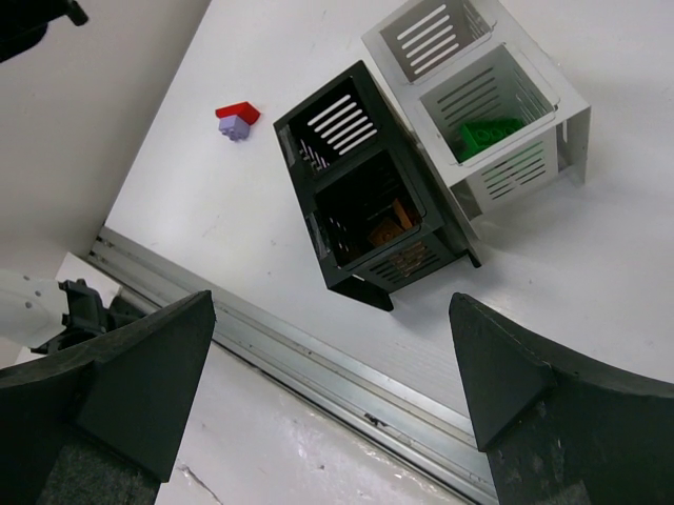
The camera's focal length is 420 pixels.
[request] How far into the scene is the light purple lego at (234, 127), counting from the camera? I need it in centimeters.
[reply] 59.5
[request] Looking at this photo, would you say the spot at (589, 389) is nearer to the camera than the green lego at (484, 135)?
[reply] yes
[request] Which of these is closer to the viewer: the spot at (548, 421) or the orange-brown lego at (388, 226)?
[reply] spot at (548, 421)
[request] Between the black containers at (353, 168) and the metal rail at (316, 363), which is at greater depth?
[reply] metal rail
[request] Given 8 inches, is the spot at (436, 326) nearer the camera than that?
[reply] no
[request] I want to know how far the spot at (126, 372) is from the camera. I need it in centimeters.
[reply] 9.3
